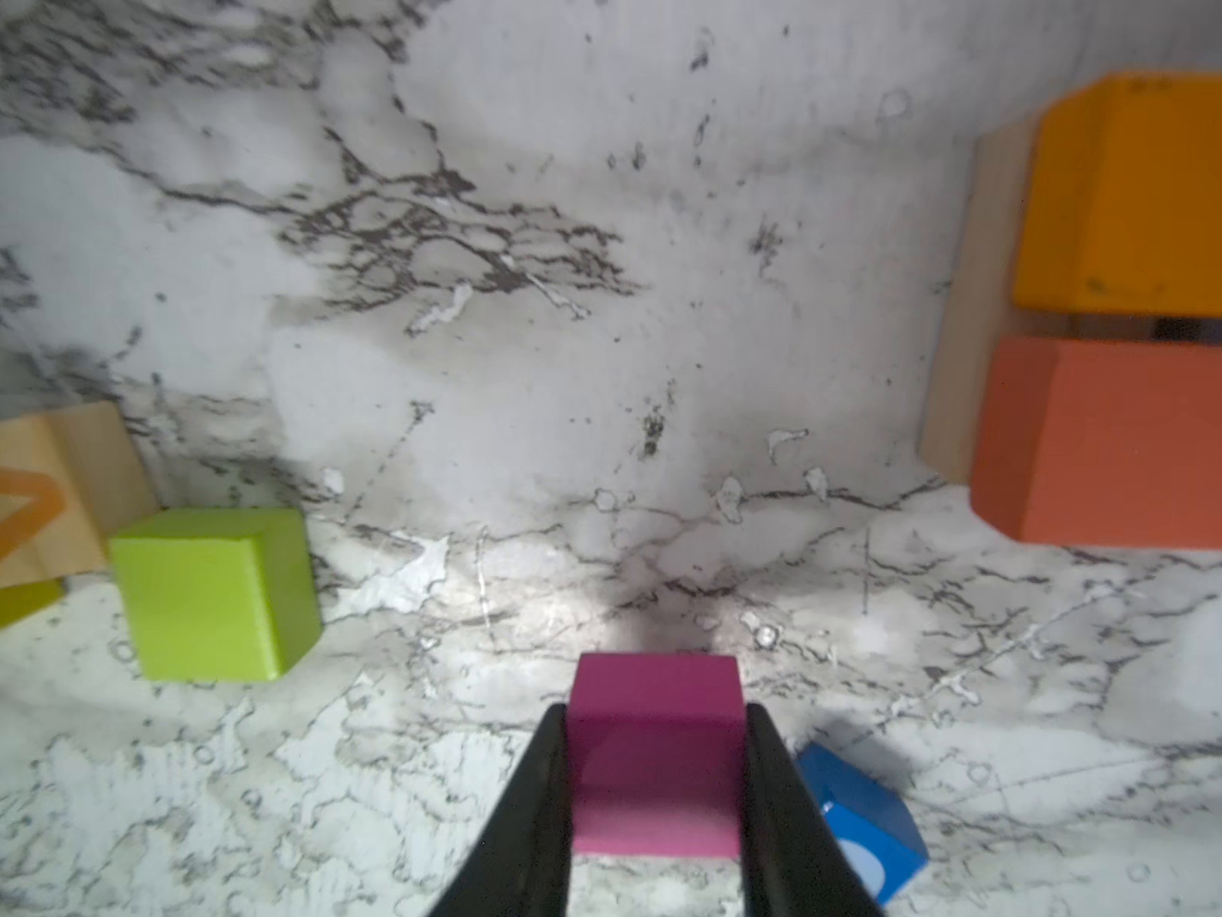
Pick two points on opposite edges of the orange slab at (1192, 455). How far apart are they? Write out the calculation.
Real span ≈ 3.0 cm
Opposite edges: (1189, 549), (1196, 343)
Span in pixels = √((1196 - 1189)² + (549 - 343)²) = 206 px
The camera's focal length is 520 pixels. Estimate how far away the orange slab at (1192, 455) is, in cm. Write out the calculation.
Depth = focal length × real span / span in pixels = 520 × 3.0 / 206 = 7.6 cm
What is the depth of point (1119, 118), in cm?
6.7
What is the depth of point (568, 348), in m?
0.10
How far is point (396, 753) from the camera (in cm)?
12.9
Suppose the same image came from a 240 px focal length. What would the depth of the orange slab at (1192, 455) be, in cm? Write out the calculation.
Depth = focal length × real span / span in pixels = 240 × 3.0 / 206 = 3.5 cm
